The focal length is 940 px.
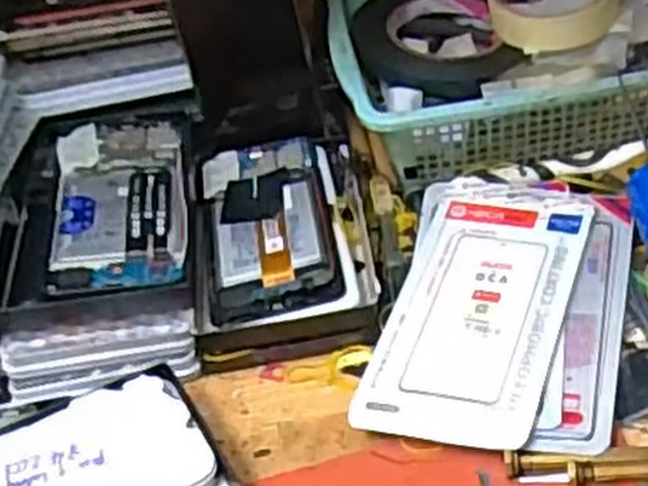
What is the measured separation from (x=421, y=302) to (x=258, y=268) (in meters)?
0.093

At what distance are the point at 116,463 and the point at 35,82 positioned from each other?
271 millimetres

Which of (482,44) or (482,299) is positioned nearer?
(482,299)

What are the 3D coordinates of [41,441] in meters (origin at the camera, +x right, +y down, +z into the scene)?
(-0.131, 0.096, 0.478)

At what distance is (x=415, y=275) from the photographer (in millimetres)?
532

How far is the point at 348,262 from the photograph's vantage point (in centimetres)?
54.4

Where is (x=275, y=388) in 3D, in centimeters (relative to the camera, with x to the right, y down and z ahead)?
(-2.5, 7.9, 51.9)

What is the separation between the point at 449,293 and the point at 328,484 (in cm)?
12.6

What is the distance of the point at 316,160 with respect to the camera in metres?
0.616

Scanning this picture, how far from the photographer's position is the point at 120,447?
1.548ft

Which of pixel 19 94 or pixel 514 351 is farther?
pixel 19 94

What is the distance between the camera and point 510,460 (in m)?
0.433

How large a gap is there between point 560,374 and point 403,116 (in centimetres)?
19.2

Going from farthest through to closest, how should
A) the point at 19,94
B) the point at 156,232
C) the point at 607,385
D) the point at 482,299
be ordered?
the point at 19,94 → the point at 156,232 → the point at 482,299 → the point at 607,385

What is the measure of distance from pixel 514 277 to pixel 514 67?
0.172 metres

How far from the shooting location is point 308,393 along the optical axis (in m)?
0.511

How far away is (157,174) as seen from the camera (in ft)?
1.953

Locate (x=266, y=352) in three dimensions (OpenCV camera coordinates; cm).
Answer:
(-3.0, 6.0, 52.8)

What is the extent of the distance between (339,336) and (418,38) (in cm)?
23.5

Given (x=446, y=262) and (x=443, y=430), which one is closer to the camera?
(x=443, y=430)

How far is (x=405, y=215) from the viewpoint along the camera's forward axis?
585 millimetres

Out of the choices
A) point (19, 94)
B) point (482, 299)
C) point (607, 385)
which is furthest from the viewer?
point (19, 94)

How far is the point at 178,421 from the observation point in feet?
1.574
